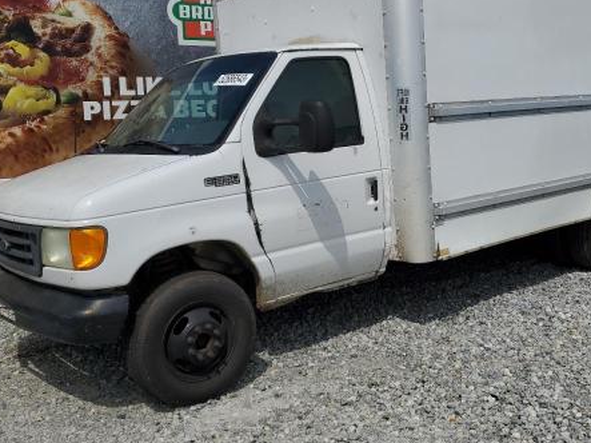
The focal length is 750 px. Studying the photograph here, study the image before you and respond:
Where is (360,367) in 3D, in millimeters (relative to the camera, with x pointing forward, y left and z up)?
(4986, -432, -959)

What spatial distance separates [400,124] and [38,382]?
2.95m

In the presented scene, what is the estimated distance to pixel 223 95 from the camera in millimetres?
4861

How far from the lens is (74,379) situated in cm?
512

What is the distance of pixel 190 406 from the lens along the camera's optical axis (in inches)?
178

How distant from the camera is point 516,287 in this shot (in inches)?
260

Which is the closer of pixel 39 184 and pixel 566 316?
pixel 39 184

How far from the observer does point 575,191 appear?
6378 mm

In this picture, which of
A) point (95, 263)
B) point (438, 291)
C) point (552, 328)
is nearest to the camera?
point (95, 263)

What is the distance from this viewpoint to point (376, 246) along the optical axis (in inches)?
206

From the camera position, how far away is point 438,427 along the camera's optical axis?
13.4ft

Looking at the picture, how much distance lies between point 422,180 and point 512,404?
161 centimetres

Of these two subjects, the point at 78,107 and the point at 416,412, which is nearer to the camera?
the point at 416,412

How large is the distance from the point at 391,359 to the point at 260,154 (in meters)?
1.65

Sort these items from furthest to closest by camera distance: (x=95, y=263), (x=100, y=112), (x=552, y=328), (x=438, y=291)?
(x=100, y=112)
(x=438, y=291)
(x=552, y=328)
(x=95, y=263)

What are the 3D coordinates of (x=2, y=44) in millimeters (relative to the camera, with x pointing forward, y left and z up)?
(7136, 2730, 1651)

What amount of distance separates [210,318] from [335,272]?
100 centimetres

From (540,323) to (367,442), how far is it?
2221 mm

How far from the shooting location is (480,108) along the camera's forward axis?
548 cm

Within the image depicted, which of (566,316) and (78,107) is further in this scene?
(78,107)

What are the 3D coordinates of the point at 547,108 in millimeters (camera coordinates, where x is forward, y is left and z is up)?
(6021, -2062, 920)

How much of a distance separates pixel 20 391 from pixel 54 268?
1158mm

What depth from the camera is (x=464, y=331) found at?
5.51m
